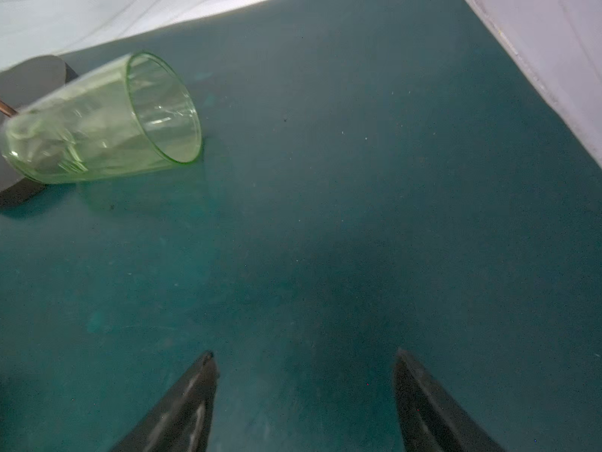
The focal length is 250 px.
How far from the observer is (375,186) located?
0.670 feet

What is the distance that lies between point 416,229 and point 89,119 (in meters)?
0.264

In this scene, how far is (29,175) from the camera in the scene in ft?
0.736

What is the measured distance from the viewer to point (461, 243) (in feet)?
0.577

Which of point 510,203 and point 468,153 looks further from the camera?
point 468,153

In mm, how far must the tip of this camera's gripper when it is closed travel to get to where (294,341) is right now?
74

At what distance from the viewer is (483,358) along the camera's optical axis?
0.485ft

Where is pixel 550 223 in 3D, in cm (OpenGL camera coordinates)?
(16.9, 0.1, -17.3)

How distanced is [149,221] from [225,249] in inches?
3.24

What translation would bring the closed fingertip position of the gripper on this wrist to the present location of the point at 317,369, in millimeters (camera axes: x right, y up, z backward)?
(11, -33, -62)

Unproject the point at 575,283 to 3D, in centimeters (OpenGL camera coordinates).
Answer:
(16.7, -3.2, -15.7)

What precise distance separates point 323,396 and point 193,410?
98mm

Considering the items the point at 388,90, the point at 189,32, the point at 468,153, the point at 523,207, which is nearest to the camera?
the point at 523,207

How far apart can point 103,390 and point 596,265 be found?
0.327 metres

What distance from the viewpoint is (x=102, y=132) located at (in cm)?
19.8

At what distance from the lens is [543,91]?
22.1 cm

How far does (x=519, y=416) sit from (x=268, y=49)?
14.54 inches

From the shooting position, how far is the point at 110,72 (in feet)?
0.640

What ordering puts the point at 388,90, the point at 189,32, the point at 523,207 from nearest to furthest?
the point at 523,207, the point at 388,90, the point at 189,32

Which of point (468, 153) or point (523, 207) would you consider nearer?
point (523, 207)

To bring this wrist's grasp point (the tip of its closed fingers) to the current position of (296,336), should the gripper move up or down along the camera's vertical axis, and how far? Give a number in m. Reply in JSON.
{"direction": "down", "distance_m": 0.019}

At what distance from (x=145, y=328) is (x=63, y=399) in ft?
0.212

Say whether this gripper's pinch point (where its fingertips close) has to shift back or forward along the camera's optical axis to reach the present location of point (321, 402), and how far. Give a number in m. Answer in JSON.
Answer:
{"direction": "forward", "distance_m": 0.055}

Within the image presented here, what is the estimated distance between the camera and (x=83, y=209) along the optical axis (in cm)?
24.3

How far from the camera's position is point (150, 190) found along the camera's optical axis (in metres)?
0.240

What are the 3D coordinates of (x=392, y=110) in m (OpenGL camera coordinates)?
(0.085, 0.100, -0.235)

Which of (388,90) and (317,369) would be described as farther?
(388,90)
